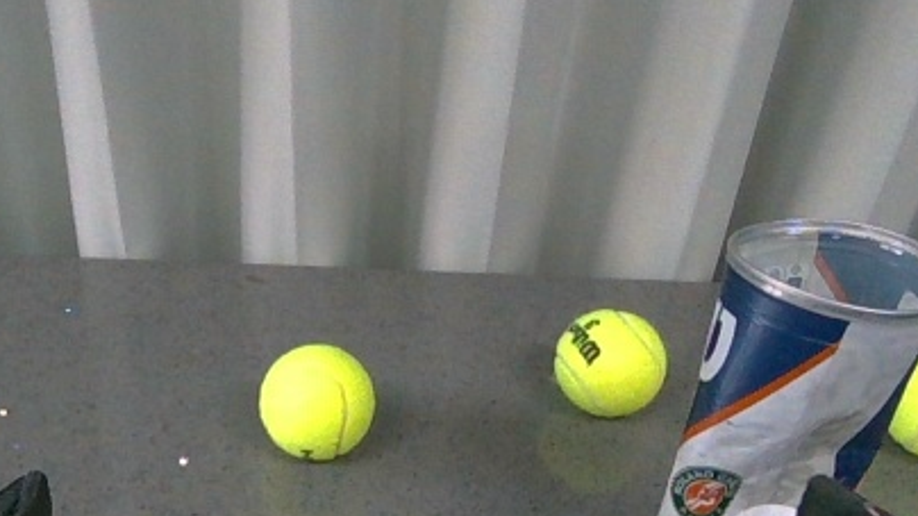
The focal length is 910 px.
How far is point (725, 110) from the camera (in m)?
0.664
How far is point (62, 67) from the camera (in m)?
0.660
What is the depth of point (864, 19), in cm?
65.0
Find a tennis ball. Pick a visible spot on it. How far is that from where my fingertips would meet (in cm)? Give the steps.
Where the fingertips would meet: pixel (412, 514), depth: about 10.2 cm
Tennis ball: pixel (316, 398), depth: about 50.6 cm
Ahead = object depth - fingertip depth = 50.6 - 10.2 = 40.4 cm
Right of the fingertips: about -1.8 cm
Down from the fingertips: about 2.1 cm
Straight-line distance = sqrt(ahead^2 + right^2 + down^2) = sqrt(40.4^2 + (-1.8)^2 + 2.1^2) = 40.5 cm
